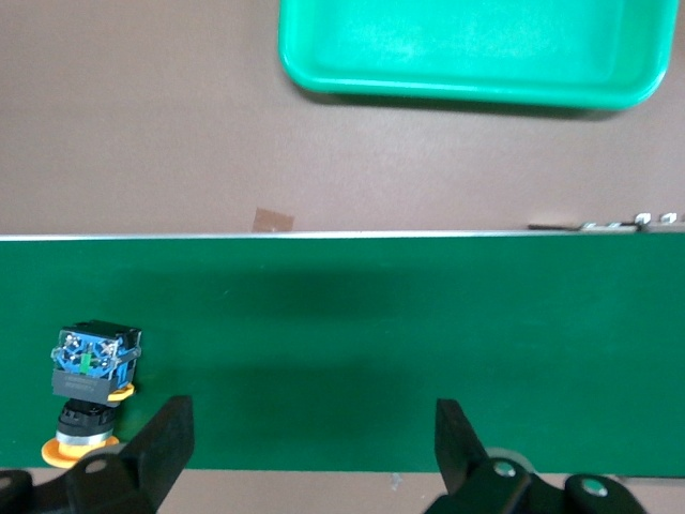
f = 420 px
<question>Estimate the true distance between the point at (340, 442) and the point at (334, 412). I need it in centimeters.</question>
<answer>2.0 centimeters</answer>
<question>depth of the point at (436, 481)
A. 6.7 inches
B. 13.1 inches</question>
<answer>B</answer>
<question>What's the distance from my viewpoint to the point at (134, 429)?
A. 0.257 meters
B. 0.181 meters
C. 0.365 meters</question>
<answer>A</answer>
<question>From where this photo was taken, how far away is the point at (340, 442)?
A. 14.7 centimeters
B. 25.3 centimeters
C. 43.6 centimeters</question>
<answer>B</answer>
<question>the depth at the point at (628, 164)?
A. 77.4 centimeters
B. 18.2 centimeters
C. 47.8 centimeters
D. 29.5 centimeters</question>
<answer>D</answer>
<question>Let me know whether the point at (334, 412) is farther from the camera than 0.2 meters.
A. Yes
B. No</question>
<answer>A</answer>
